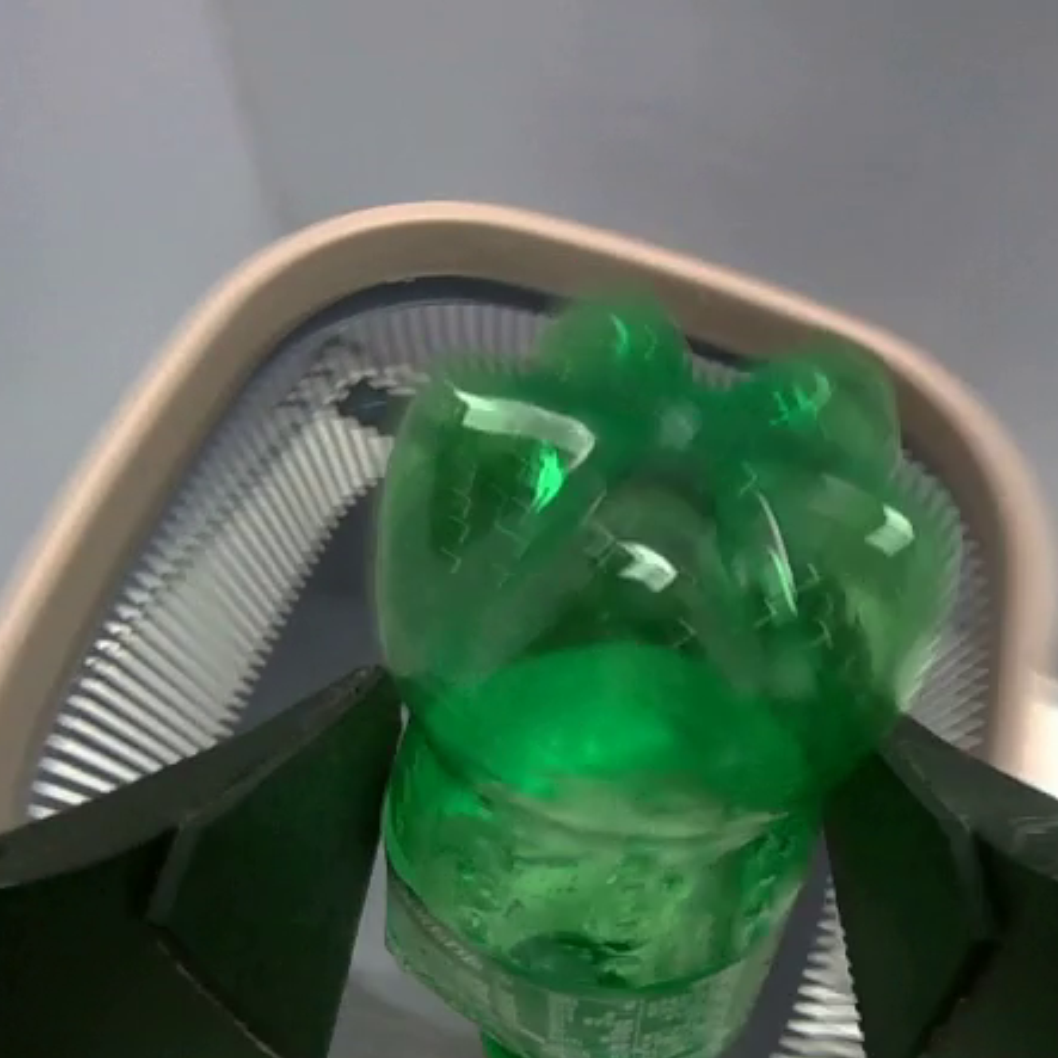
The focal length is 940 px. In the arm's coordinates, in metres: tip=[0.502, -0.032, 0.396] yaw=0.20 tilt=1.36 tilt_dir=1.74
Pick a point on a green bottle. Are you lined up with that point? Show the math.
Green bottle: at (593, 777)
Spot straight below the gripper: (602, 687)
Error right in the picture ≈ -0.003 m
Error up in the picture ≈ -0.021 m
Picture right, in the arm's axes = (cos(yaw), sin(yaw)) = (cos(0.20), sin(0.20)) = (0.980, 0.199)
Picture up, in the arm's axes = (-sin(yaw), cos(yaw)) = (-0.199, 0.980)
Move = error right × picture right + error up × picture up = -0.003 × (0.980, 0.199) + (-0.021) × (-0.199, 0.980) = (0.001, -0.021) m
New position = tip + move = (0.502, -0.032) + (0.001, -0.021) = (0.503, -0.053) m
Length of the move = √(0.001² + (-0.021)²) = 0.021 m
Lined up (within 0.02 m)? 0.021 ≥ 0.02, so no
